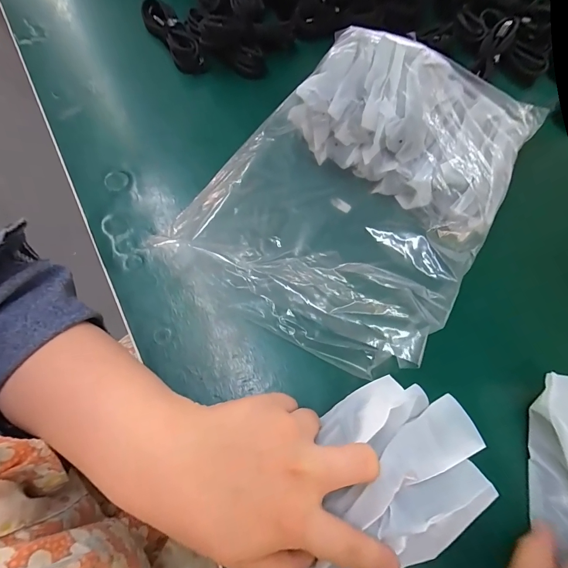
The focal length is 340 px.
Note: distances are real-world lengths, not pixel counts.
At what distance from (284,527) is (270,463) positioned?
0.102ft

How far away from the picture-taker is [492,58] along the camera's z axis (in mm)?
391

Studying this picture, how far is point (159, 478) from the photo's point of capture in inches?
6.51

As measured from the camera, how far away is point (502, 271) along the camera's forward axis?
2.269 feet

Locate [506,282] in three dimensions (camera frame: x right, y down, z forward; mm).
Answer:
(456, -3, 693)

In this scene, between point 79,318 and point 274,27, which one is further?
point 274,27

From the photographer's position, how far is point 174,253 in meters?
0.293

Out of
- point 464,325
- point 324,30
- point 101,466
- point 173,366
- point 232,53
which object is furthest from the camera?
point 464,325

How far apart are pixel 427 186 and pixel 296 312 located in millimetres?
158

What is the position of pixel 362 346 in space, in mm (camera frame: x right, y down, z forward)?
(61, 49, 265)

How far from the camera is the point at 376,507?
0.196 m

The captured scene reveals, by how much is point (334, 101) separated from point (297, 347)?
0.208m

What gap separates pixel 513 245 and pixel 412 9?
468mm

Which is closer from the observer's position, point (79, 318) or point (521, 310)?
point (79, 318)

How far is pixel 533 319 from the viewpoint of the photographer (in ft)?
2.231

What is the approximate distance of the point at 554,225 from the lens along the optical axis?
25.30 inches

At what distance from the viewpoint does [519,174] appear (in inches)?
24.65

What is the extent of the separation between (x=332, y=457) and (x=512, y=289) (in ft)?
2.215

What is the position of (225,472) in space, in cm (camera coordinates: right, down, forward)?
(-2.9, 9.4, 17.0)

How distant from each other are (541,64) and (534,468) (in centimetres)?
43.9

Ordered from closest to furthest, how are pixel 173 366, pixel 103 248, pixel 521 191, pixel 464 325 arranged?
pixel 173 366
pixel 103 248
pixel 521 191
pixel 464 325

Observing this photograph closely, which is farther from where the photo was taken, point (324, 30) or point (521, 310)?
point (521, 310)

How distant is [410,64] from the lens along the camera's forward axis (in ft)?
1.016
